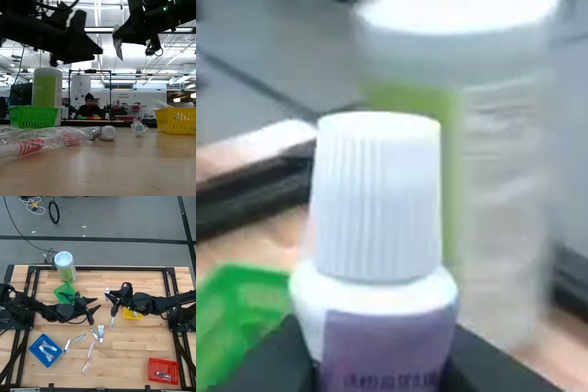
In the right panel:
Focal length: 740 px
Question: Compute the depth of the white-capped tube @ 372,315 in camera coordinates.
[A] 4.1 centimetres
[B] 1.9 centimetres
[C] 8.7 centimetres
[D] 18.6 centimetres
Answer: C

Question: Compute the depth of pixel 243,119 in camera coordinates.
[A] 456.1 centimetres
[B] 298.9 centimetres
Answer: B

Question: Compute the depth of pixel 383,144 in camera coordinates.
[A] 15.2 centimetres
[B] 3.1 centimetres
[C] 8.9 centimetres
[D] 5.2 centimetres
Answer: C

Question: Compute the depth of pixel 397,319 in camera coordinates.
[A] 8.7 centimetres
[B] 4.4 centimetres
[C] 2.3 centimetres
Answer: A

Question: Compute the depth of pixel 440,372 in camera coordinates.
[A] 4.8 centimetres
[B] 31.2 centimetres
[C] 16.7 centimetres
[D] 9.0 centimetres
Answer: D

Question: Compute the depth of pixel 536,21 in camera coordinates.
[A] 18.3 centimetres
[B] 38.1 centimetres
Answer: B

